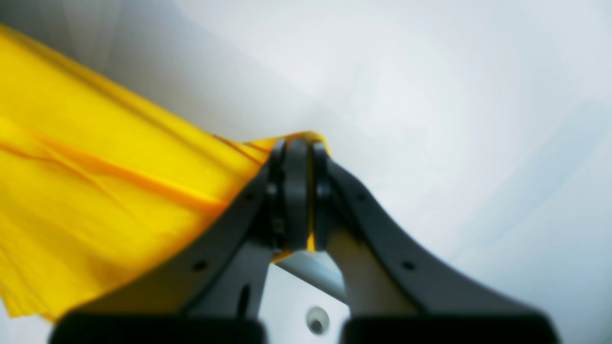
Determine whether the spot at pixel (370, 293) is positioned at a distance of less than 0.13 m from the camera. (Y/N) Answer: Y.
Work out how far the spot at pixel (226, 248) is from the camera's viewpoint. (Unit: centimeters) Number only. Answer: 6.6
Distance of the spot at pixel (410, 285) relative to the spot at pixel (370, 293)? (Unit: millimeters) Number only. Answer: 16
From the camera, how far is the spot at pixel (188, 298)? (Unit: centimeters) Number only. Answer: 5.0
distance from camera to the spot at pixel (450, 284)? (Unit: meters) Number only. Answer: 0.054
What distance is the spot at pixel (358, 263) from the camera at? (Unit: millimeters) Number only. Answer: 73
